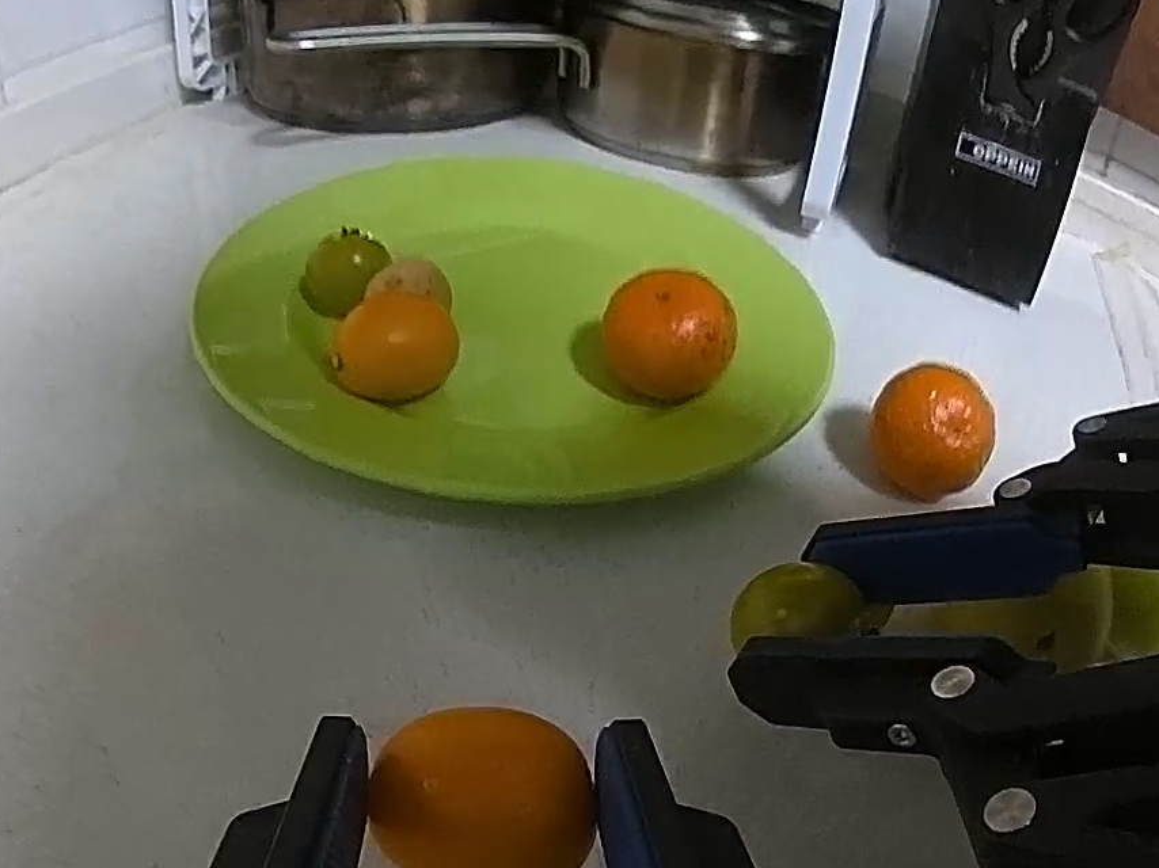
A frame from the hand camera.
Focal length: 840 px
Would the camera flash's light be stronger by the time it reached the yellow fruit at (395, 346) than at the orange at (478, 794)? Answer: no
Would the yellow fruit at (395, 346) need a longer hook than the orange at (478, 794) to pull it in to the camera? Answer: yes
